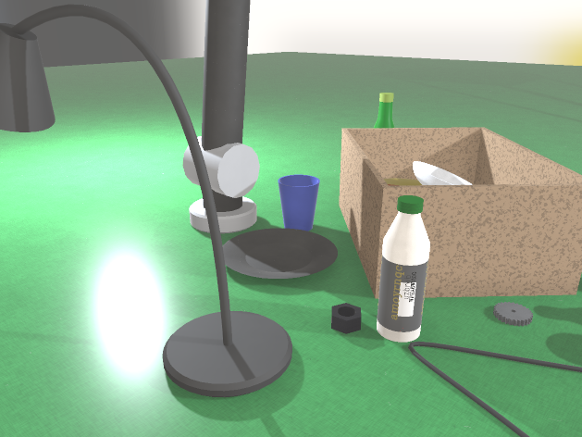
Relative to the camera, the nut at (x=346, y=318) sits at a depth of 64.5 centimetres.
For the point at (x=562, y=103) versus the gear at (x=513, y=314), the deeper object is the point at (x=562, y=103).
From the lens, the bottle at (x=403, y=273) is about 59.6 centimetres away.
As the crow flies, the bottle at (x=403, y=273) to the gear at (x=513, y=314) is 19.5 centimetres.
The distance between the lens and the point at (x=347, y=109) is 229.6 centimetres.
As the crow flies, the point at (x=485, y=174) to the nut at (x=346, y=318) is 55.0 centimetres.
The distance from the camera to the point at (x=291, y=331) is 65.1 centimetres.
